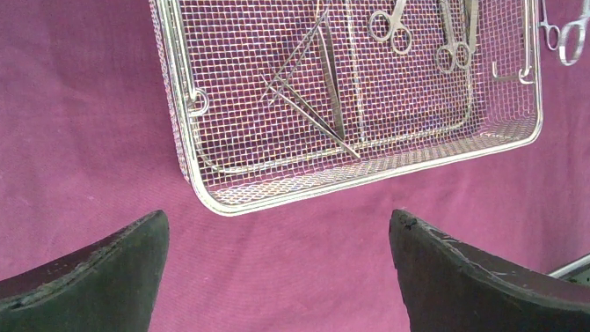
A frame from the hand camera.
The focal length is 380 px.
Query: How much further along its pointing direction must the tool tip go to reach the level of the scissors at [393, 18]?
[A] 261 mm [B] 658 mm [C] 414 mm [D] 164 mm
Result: [A]
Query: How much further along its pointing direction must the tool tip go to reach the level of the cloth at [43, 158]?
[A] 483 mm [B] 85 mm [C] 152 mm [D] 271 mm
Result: [B]
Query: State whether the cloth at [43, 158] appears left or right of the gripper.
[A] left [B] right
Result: [A]
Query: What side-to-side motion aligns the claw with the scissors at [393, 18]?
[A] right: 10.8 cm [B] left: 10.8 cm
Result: [A]
